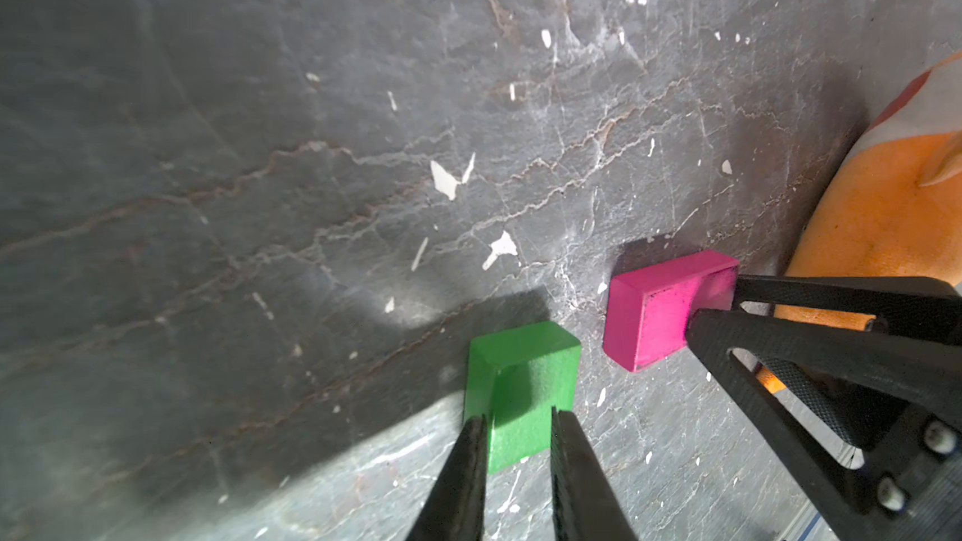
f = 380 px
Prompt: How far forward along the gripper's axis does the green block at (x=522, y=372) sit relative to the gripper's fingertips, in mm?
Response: 7

